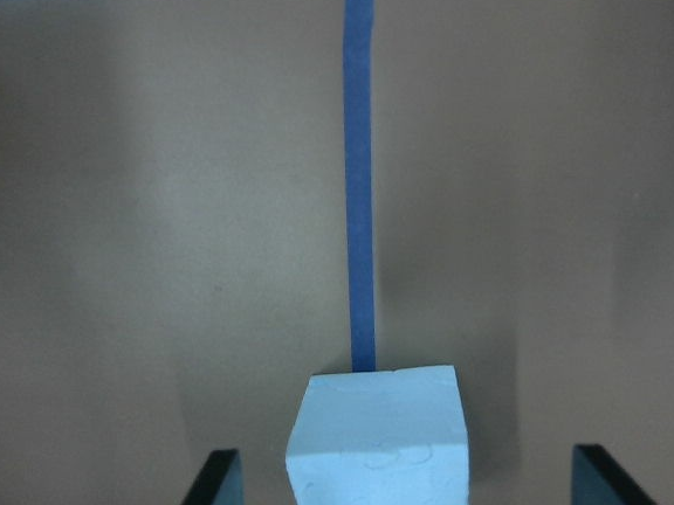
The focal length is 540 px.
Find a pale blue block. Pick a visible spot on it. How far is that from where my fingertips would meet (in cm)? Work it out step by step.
Where the fingertips would meet: pixel (404, 462), depth ≈ 16.0 cm
Pale blue block: pixel (377, 461), depth ≈ 18.2 cm
Forward = object depth - fingertip depth = 18.2 - 16.0 = 2.2 cm
Right of the fingertips ≈ -0.7 cm
Down from the fingertips ≈ 0.8 cm
Straight-line distance = √(forward² + right² + down²) = √(2.2² + (-0.7)² + 0.8²) = 2.4 cm
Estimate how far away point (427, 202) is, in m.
0.21
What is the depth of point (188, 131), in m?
0.21
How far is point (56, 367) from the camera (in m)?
0.25
